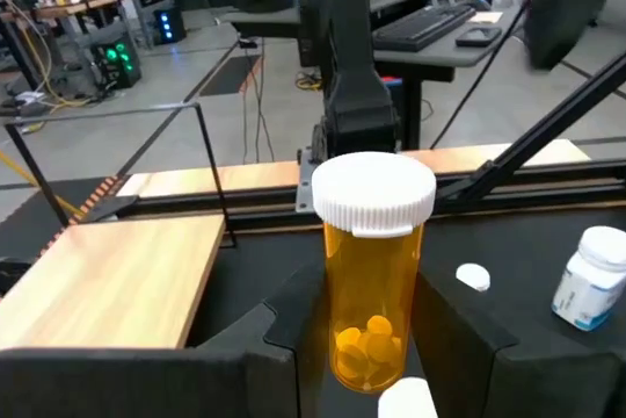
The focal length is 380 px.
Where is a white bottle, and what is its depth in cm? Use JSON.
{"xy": [599, 267], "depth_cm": 29.9}
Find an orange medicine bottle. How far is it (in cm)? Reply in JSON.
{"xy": [372, 186], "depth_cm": 7.3}
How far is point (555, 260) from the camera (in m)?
0.396
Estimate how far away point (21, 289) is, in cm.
36.7
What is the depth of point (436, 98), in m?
3.008
